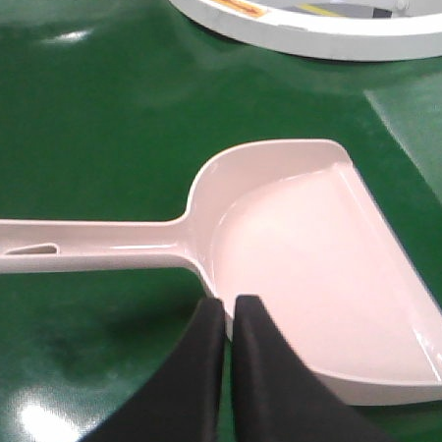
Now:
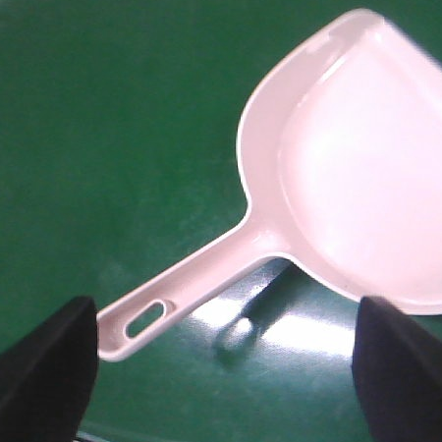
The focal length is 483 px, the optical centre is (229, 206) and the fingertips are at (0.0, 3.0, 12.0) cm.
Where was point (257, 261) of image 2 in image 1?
[166, 256]
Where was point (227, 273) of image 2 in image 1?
[132, 251]
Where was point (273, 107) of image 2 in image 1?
[240, 173]
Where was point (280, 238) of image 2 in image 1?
[194, 255]
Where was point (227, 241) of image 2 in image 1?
[146, 231]
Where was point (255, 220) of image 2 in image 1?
[183, 229]
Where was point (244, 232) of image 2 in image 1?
[163, 234]
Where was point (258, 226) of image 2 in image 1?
[180, 236]
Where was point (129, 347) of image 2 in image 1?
out of view
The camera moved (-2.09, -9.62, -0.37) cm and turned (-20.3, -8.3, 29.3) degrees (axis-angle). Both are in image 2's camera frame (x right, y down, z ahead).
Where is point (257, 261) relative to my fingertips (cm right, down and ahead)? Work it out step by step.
Match in image 1: (166, 256)
Lens distortion: small
With the camera's turn undone = (166, 256) rotated by (20.3, 8.3, -29.3) degrees = (223, 97)
Disparity in y = 97 - 261 = -164 px
Pixels from centre = 97 - 206 = -109 px
Depth = (focal length * move down - pixels from centre * move ahead) / disparity = (483 * (-9.62) - (-109) * (-0.37)) / (-164) = (-4646.46 - 40.33) / (-164) = -4686.79 / (-164) = 28.6 cm
Right of the camera = (x - centre x) * depth / focal length = (257 - 229) * 28.6 / 483 = 1.7 cm
Down from the camera = (y - centre y) * depth / focal length = (261 - 206) * 28.6 / 483 = 3.3 cm
From the fingertips = (right, down, depth) - fingertips = (1.7, 3.3, 28.6) - (0.0, 3.0, 12.0) = (1.7, 0.3, 16.6) cm
Between the fingers? no
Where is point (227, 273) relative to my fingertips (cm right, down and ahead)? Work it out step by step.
Match in image 1: (132, 251)
Lens distortion: small
With the camera's turn undone = (132, 251) rotated by (20.3, 8.3, -29.3) degrees = (191, 110)
Disparity in y = 110 - 273 = -163 px
Pixels from centre = 110 - 206 = -96 px
Depth = (focal length * move down - pixels from centre * move ahead) / disparity = (483 * (-9.62) - (-96) * (-0.37)) / (-163) = (-4646.46 - 35.52) / (-163) = -4681.98 / (-163) = 28.7 cm
Right of the camera = (x - centre x) * depth / focal length = (227 - 229) * 28.7 / 483 = -0.1 cm
Down from the camera = (y - centre y) * depth / focal length = (273 - 206) * 28.7 / 483 = 4.0 cm
From the fingertips = (right, down, depth) - fingertips = (-0.1, 4.0, 28.7) - (0.0, 3.0, 12.0) = (-0.1, 1.0, 16.7) cm
Between the fingers? no
